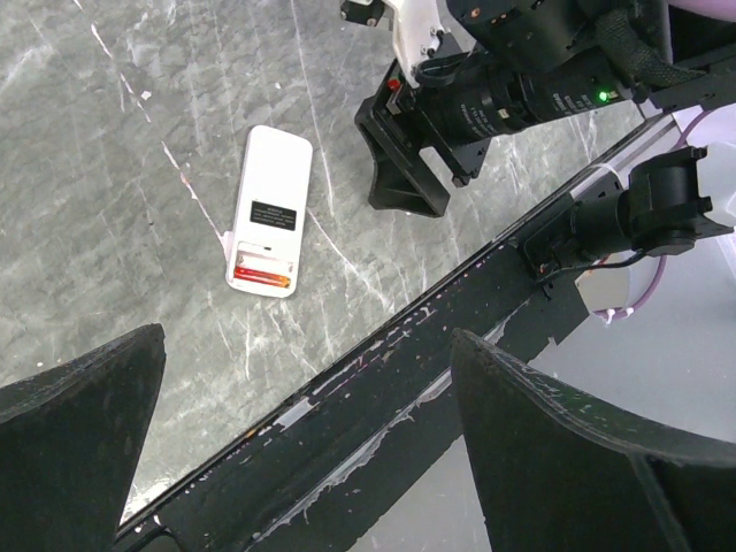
**my fingertips and the dark label seen at (270,215): how far apart?**
Roughly 24.8cm.

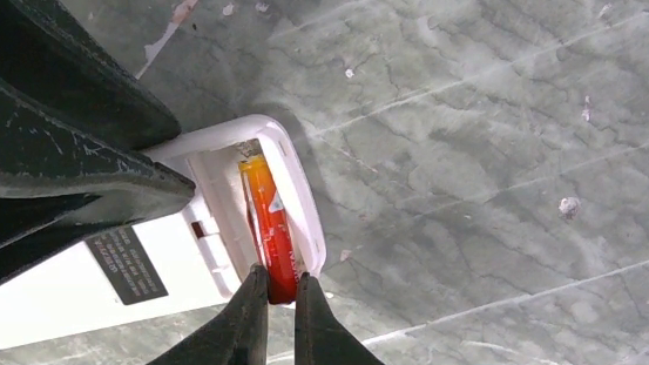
**my fingertips and the reddish-orange battery: how far apart?**
Roughly 2.4cm.

